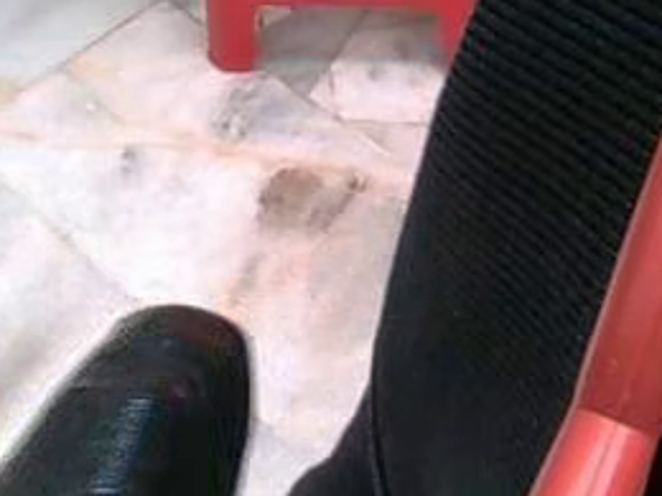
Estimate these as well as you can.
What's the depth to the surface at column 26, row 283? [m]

1.048 m

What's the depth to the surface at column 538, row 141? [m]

0.118 m

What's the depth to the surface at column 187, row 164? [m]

1.124 m

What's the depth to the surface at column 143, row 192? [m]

1.107 m

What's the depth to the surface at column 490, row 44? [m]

0.125 m

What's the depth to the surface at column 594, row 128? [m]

0.111 m

